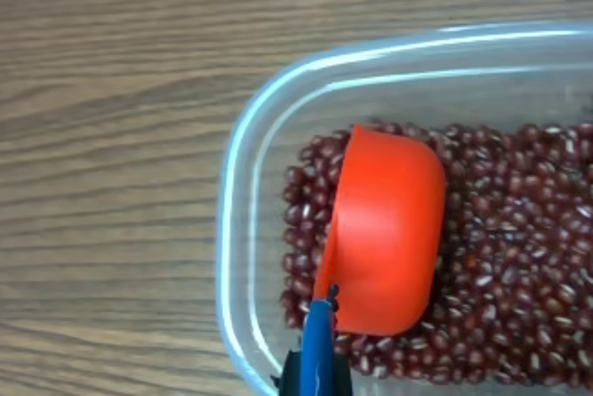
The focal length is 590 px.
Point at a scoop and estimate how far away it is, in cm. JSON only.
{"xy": [378, 261], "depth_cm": 16.4}
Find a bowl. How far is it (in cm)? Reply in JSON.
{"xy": [504, 73], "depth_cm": 17.7}
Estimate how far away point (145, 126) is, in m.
0.280
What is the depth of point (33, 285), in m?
0.289
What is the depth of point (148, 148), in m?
0.279
